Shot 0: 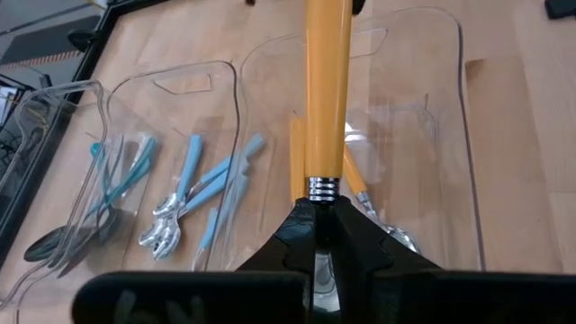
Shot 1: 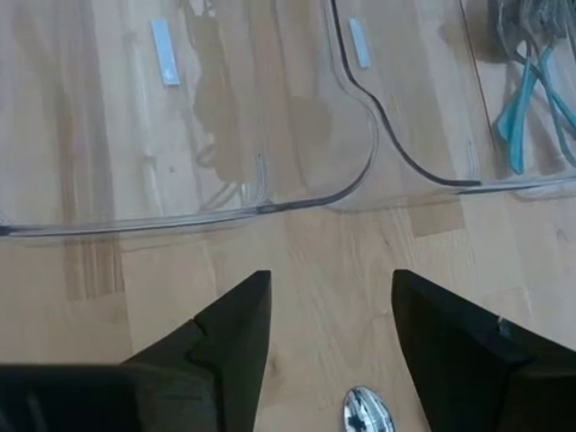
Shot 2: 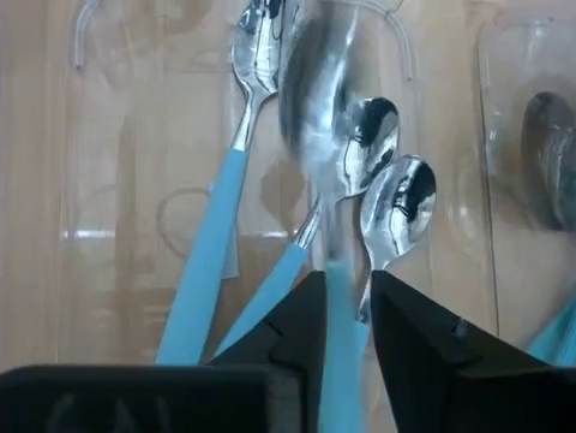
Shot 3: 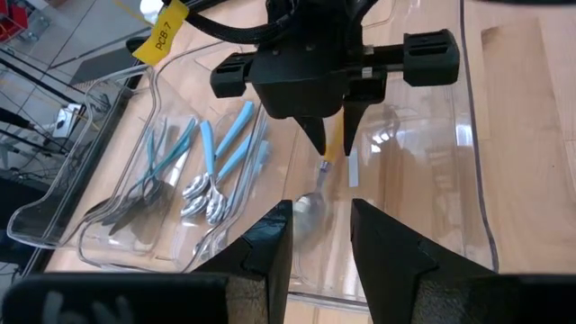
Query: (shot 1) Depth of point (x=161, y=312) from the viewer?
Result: 8.0 in or so.
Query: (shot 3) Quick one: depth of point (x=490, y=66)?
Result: About 11.2 in from the camera.
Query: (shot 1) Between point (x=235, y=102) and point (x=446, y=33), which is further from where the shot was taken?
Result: My answer is point (x=446, y=33).
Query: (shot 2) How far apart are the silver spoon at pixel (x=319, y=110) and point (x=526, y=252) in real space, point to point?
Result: Looks like 4.4 in.
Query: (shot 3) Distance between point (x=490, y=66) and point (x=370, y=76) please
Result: That's roughly 6.6 in.
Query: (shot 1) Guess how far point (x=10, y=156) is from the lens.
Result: The camera is 7.7 in from point (x=10, y=156).
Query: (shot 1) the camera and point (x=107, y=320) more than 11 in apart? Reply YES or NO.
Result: NO
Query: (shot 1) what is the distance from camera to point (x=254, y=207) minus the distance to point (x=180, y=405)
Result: by 7.4 in
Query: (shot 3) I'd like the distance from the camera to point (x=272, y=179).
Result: 13.7 in, roughly.
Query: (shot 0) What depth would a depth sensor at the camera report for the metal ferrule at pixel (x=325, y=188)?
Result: I'd say 4.2 in.
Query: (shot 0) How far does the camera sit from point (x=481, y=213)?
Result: 9.4 in or so.
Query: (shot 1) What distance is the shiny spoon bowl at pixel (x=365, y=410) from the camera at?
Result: Close to 9.0 in.
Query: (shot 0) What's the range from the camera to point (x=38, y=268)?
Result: Close to 15.7 in.
